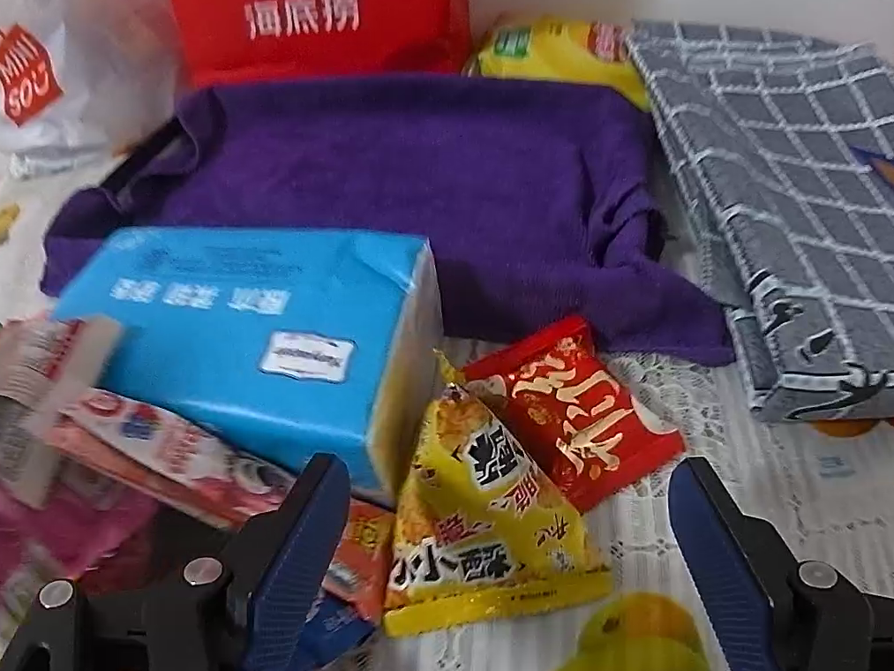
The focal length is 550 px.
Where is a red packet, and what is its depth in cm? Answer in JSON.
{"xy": [568, 410], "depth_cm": 18.3}
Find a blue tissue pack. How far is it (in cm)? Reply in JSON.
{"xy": [251, 331], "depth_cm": 15.5}
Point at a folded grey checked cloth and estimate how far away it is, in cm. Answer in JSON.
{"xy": [868, 216], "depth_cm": 27.0}
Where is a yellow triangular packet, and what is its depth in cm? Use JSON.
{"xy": [489, 525], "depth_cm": 14.0}
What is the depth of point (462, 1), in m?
0.370
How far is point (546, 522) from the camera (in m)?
0.146
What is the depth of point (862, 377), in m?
0.176
